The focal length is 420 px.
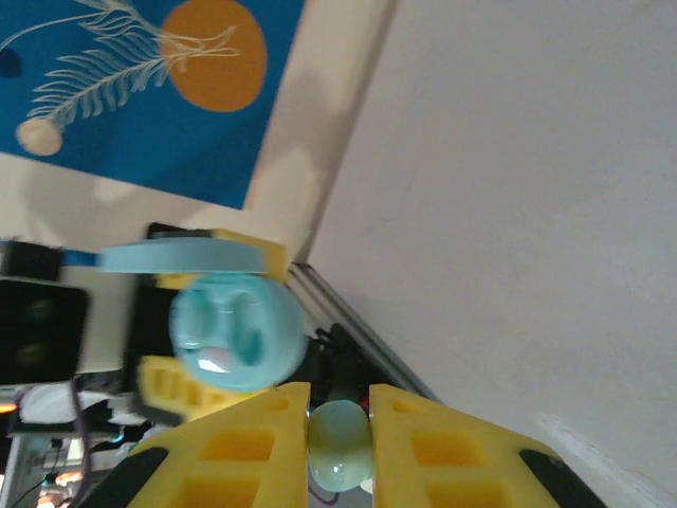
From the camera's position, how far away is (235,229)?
2.445 ft

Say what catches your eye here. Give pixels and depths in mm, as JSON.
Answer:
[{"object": "light blue earbud", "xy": [339, 442], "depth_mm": 85}]

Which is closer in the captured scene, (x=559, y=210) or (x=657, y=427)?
(x=657, y=427)

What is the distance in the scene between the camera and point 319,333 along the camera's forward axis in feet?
2.010

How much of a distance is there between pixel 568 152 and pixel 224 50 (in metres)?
0.509

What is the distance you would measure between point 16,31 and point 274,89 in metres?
0.344

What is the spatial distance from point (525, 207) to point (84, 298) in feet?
1.235

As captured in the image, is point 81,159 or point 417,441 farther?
point 81,159

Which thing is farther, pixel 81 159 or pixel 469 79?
pixel 81 159

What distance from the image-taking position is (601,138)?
1.160 ft

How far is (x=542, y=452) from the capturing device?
0.062 meters

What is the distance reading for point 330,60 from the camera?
0.709 m

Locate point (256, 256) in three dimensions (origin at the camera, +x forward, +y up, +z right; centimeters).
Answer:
(13.1, -0.1, -2.5)

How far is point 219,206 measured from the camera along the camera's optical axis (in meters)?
0.718

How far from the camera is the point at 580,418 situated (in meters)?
0.328

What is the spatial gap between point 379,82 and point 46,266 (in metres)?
0.605

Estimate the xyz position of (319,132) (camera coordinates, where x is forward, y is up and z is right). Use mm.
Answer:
(749, 218, -30)

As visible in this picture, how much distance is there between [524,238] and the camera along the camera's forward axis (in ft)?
1.312
